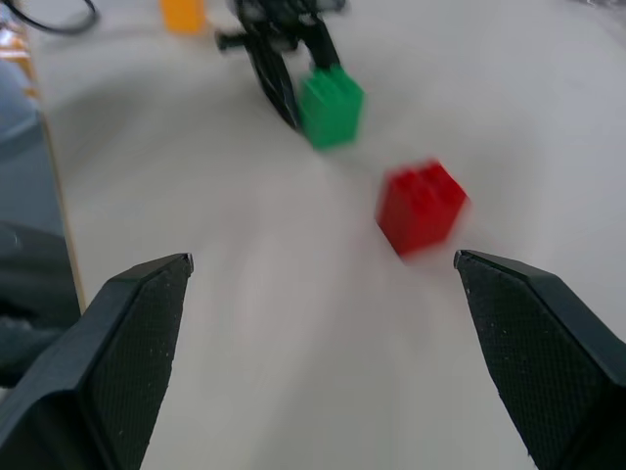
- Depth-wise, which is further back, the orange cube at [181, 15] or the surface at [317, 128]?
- The orange cube at [181, 15]
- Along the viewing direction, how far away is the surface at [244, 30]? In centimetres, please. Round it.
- 27 cm
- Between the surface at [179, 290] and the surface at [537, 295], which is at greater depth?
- The surface at [179, 290]
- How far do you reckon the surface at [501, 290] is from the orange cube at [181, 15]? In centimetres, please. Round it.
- 36 cm
